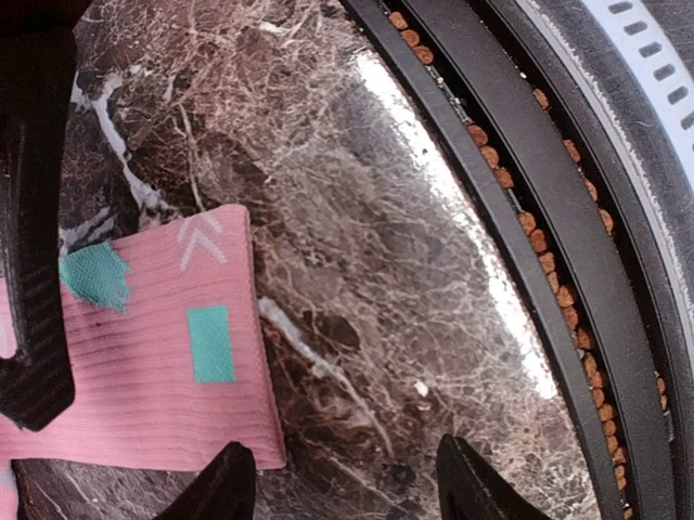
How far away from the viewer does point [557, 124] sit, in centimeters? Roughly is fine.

11 cm

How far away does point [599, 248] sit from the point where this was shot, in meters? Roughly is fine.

0.10 m

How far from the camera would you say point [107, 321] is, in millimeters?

113 mm

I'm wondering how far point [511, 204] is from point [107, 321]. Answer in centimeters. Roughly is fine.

14 cm

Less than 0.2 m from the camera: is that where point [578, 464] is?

Yes

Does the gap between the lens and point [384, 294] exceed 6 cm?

Yes

